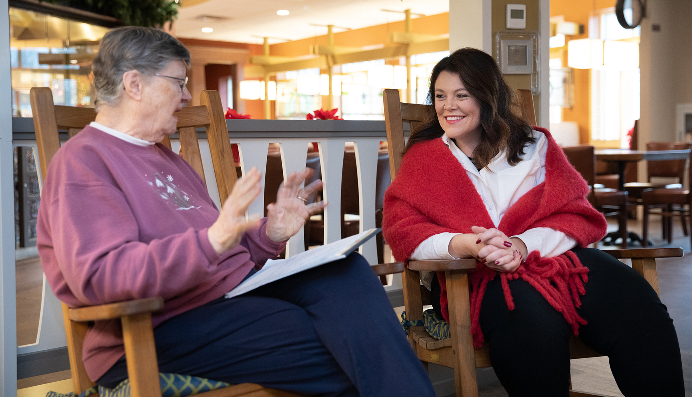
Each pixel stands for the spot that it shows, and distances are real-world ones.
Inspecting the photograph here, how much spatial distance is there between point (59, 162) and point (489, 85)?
3.86 ft

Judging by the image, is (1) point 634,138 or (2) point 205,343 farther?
(1) point 634,138

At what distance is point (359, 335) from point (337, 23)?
978 centimetres

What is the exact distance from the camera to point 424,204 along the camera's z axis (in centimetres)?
163

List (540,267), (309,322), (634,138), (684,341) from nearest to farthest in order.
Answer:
(309,322) < (540,267) < (684,341) < (634,138)

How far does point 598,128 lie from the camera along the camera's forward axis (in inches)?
355

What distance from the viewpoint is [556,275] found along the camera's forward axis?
1504mm

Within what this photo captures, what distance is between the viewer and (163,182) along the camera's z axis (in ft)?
4.14

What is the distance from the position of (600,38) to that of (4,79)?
335 inches

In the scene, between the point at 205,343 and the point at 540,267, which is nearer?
the point at 205,343

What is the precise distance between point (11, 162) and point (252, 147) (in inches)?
26.3

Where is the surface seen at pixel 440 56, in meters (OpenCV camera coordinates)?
(1.69, -2.54, 10.44)

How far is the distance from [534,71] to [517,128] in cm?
132

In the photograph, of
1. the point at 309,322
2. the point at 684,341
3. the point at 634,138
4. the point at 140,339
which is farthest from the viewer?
the point at 634,138

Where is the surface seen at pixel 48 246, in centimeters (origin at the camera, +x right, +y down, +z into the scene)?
(-58, 9, 113)

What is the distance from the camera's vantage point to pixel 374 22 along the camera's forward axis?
33.8 ft

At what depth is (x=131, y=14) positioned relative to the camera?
17.5 feet

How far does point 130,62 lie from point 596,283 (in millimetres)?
1226

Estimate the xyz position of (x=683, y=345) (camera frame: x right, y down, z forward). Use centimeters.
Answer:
(149, 65, 258)

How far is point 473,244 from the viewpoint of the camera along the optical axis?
1454 mm

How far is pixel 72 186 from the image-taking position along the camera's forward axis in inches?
41.4

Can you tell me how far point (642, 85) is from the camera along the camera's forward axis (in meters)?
7.34
